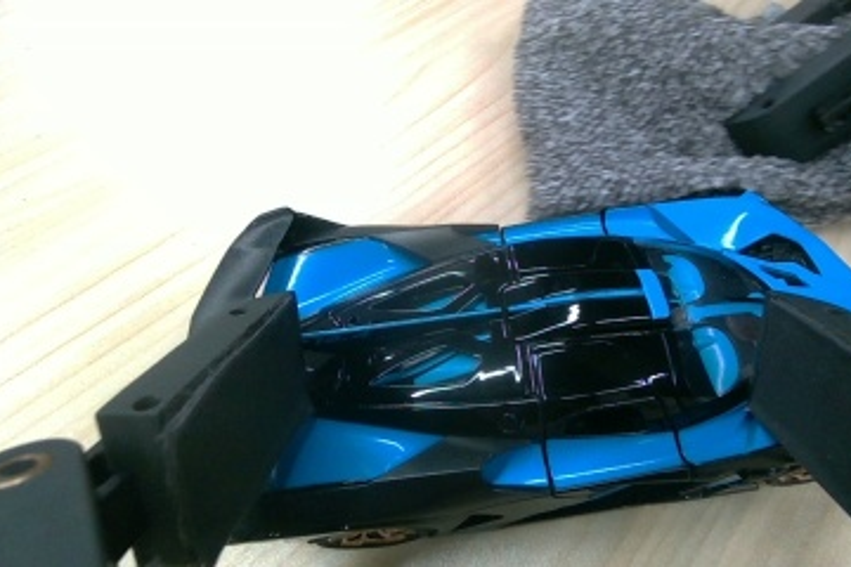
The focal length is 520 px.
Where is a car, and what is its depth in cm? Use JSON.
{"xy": [530, 350], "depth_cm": 9.9}
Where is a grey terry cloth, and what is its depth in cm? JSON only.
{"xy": [639, 69], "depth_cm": 14.9}
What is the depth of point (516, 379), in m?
0.10
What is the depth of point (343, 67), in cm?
20.0
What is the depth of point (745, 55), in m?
0.14
